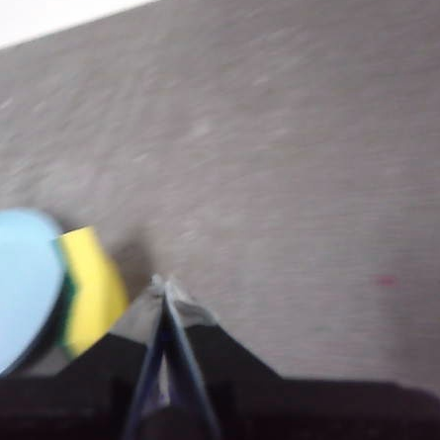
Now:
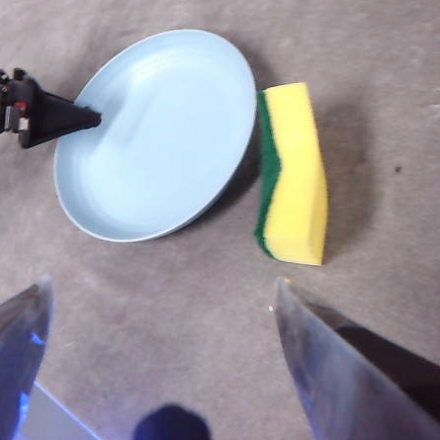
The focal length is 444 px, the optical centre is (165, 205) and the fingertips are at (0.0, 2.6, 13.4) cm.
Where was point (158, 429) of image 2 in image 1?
out of view
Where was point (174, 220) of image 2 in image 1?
[1, 363]
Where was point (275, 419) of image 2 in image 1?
out of view
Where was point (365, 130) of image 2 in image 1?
[145, 259]
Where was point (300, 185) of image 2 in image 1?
[93, 298]
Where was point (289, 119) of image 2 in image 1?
[79, 253]
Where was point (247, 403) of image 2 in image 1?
out of view
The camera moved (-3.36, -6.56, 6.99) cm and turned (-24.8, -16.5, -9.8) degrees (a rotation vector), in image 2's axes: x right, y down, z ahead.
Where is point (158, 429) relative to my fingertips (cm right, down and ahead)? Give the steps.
Same point in image 1: out of view, so can't triangulate
Depth ≈ 17.7 cm
Right of the camera = (x - centre x) × depth / focal length = (158 - 165) × 17.7 / 444 = -0.3 cm
Down from the camera = (y - centre y) × depth / focal length = (429 - 205) × 17.7 / 444 = 8.9 cm
From the fingertips = (right, down, depth) - fingertips = (-0.3, 8.9, 17.7) - (0.0, 2.6, 13.4) = (-0.3, 6.3, 4.3) cm
Between the fingers? no
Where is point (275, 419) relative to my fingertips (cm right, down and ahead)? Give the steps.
Same point in image 1: out of view, so can't triangulate
Depth ≈ 27.5 cm
Right of the camera = (x - centre x) × depth / focal length = (275 - 165) × 27.5 / 444 = 6.8 cm
Down from the camera = (y - centre y) × depth / focal length = (419 - 205) × 27.5 / 444 = 13.3 cm
From the fingertips = (right, down, depth) - fingertips = (6.8, 13.3, 27.5) - (0.0, 2.6, 13.4) = (6.8, 10.7, 14.1) cm
Between the fingers? no
